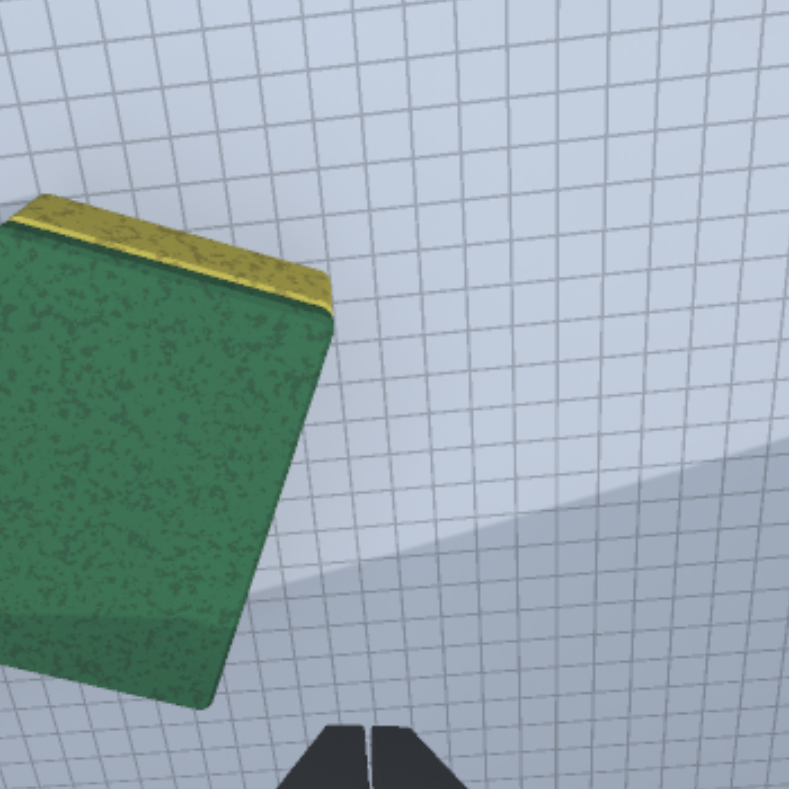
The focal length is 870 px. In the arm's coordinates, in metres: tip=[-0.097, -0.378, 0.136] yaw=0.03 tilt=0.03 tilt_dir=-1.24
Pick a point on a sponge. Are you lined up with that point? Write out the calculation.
Sponge: pixel (122, 447)
Spot straight below the gripper: (350, 516)
Gap right in the image ~ -0.042 m
Gap up in the image ~ 0.031 m
Image right, in the arm's axes = (cos(yaw), sin(yaw)) = (cos(0.03), sin(0.03)) = (1.000, 0.030)
Image up, in the arm's axes = (-sin(yaw), cos(yaw)) = (-0.030, 1.000)
Move = gap right * image right + gap up * image up = -0.042 * (1.000, 0.030) + 0.031 * (-0.030, 1.000) = (-0.043, 0.030) m
New position = tip + move = (-0.097, -0.378) + (-0.043, 0.030) = (-0.140, -0.348) m
Length of the move = sqrt((-0.043)**2 + 0.030**2) = 0.052 m
Lined up (within 0.02 m)? 0.052 >= 0.02, so no
